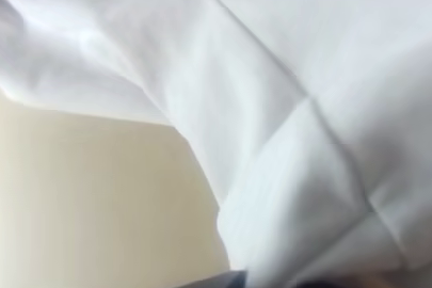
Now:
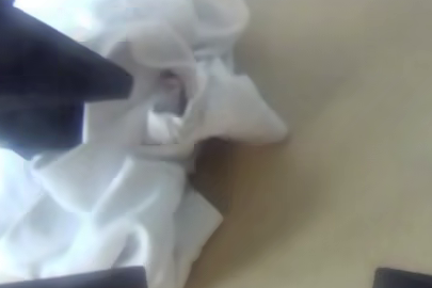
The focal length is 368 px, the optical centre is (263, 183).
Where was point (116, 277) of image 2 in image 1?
on the gripper
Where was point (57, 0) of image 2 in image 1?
out of view
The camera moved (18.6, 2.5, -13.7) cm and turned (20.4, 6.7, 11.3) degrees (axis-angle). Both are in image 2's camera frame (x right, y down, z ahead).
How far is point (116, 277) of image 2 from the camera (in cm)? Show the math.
In image 1: it moves with the camera, so can't triangulate
Depth ≈ 9.2 cm
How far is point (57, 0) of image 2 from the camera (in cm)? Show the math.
In image 1: out of view, so can't triangulate
Depth ≈ 53.9 cm
